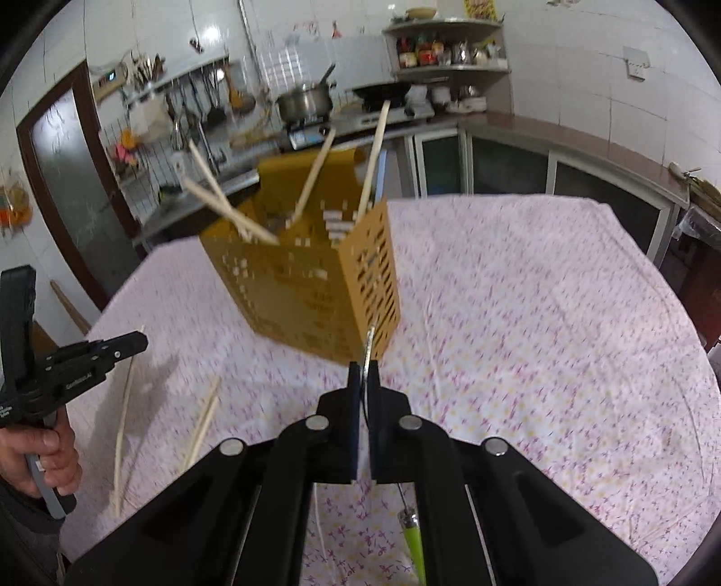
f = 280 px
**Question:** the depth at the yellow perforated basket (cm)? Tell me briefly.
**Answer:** 17.4 cm or so.

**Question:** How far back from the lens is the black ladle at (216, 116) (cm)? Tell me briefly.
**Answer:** It's 100.2 cm away.

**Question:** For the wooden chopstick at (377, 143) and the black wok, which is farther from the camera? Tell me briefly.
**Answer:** The black wok, it's more distant.

